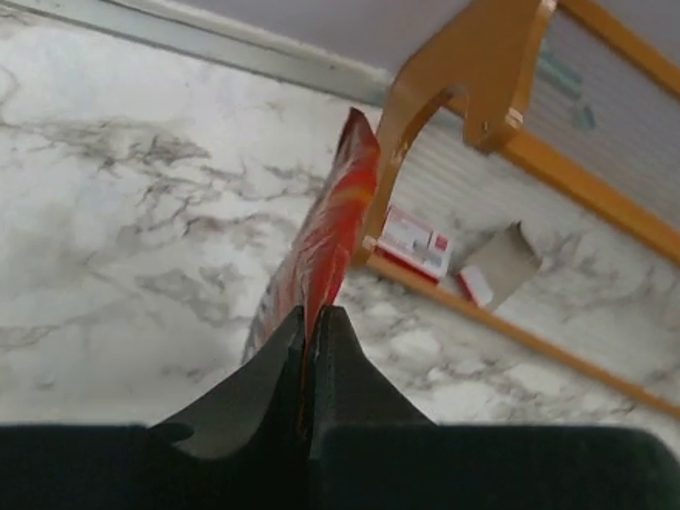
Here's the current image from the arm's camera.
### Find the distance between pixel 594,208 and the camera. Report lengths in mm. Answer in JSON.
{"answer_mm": 348}

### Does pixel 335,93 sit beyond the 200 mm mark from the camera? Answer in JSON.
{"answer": true}

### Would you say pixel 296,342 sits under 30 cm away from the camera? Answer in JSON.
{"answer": true}

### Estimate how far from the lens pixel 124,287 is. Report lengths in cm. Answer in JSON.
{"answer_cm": 37.2}

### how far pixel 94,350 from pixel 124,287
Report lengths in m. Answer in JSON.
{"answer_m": 0.041}

